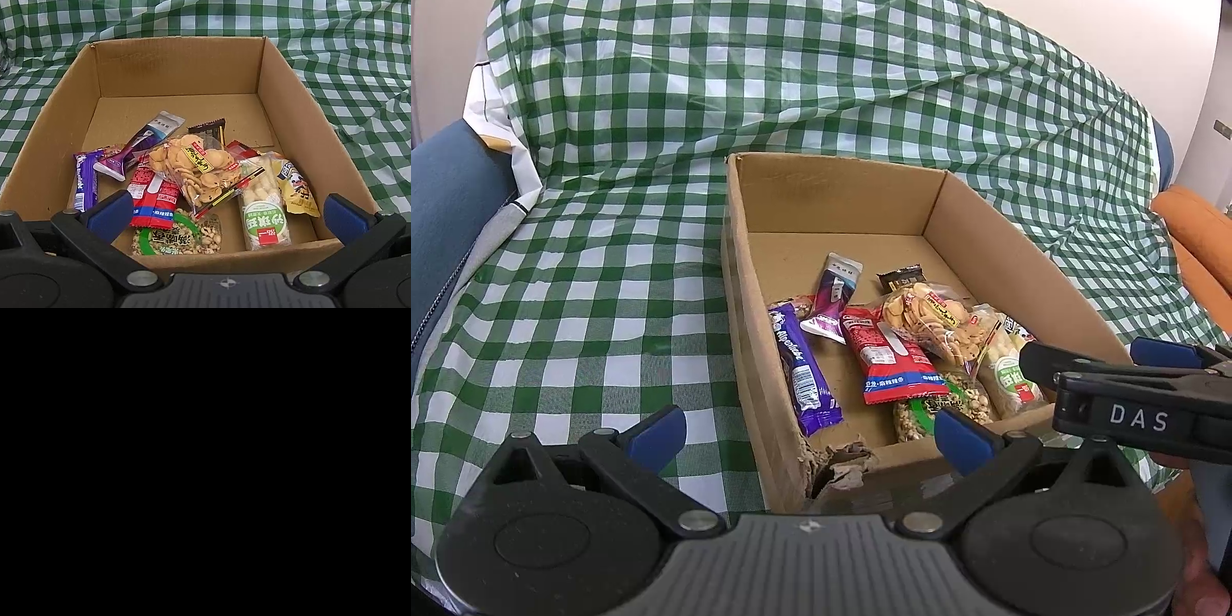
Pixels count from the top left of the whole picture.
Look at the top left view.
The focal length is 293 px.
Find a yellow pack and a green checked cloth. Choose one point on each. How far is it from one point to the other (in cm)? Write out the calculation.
Yellow pack: at (296, 192), depth ≈ 28.1 cm
Green checked cloth: at (406, 98), depth ≈ 57.3 cm
Difference across the image ≈ 36.2 cm
Depth difference = 57.3 − 28.1 = 29.2 cm
Distance = √(difference across the image² + depth difference²) = √(36.2² + 29.2²) = 46.5 cm
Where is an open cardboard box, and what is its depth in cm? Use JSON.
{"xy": [278, 81], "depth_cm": 39.0}
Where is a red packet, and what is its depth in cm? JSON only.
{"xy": [153, 200], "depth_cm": 26.4}
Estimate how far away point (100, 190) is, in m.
0.30
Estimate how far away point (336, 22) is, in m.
0.62
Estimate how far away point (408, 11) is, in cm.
64.4
